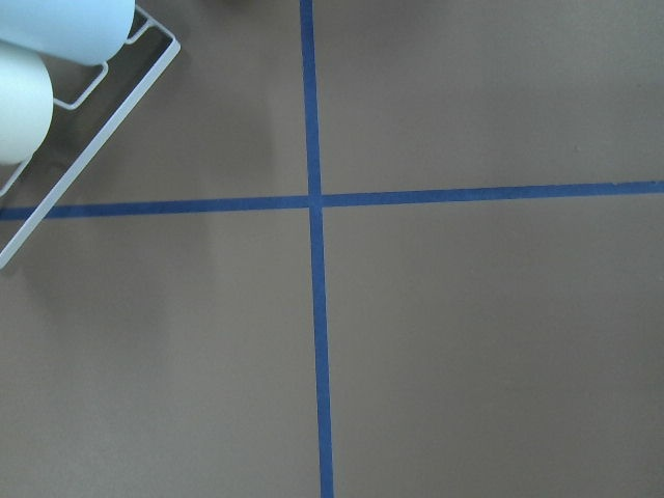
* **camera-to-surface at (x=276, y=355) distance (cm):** 38
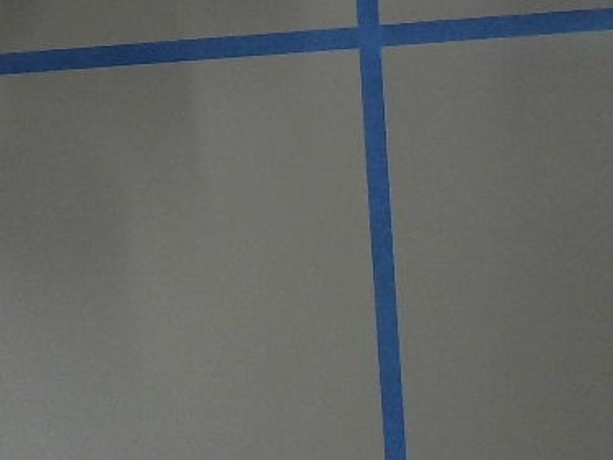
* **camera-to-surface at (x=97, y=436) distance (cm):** 36
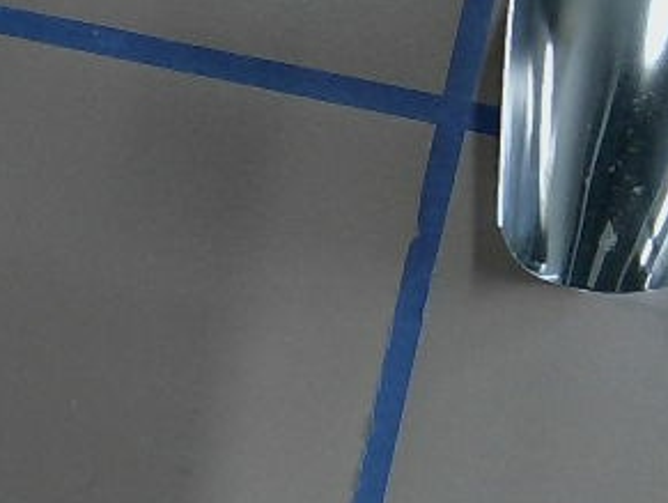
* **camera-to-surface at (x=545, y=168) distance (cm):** 35
